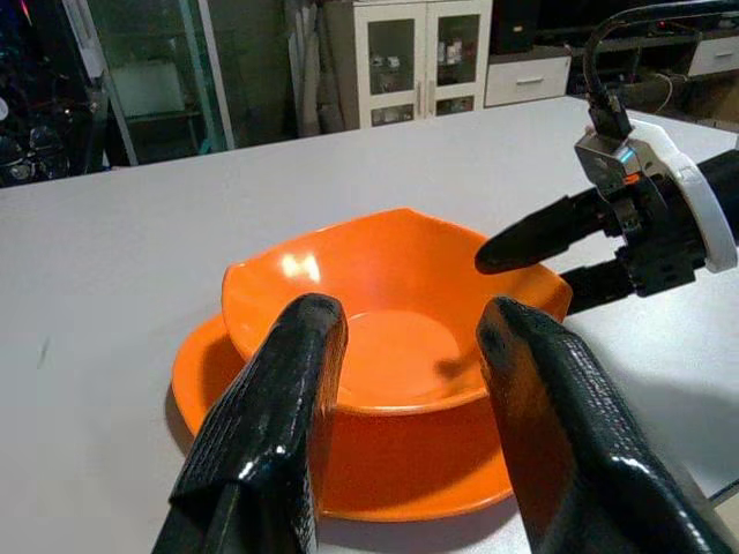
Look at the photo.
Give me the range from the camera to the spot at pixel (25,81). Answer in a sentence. That's 923 mm.
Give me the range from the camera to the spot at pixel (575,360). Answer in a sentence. That's 69 mm.
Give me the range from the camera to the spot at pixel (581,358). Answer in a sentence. That's 71 mm.
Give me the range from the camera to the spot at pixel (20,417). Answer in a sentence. That's 269 mm.
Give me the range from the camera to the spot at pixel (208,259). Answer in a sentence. That's 422 mm.
